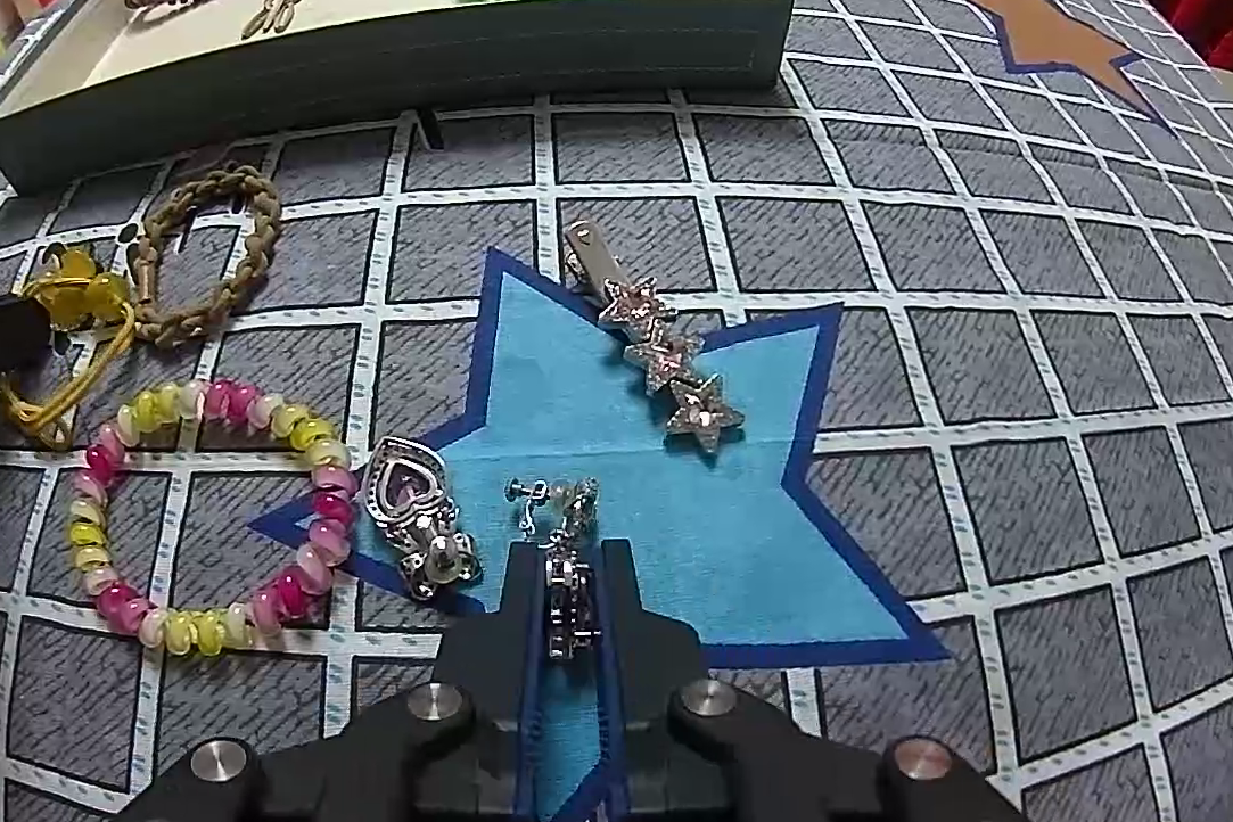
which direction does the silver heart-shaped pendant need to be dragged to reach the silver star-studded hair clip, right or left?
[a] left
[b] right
[b] right
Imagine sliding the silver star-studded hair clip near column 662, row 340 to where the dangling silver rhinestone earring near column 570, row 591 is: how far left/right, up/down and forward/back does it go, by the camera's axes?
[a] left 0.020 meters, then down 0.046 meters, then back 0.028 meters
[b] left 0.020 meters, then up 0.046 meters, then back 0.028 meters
[a] left 0.020 meters, then down 0.046 meters, then back 0.028 meters
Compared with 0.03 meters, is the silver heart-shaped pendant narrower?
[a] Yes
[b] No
[a] Yes
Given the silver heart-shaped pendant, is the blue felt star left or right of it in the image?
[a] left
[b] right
[b] right
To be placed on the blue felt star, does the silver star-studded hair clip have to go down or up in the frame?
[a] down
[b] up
[a] down
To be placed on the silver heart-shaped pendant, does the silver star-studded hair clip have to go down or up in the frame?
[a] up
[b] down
[b] down
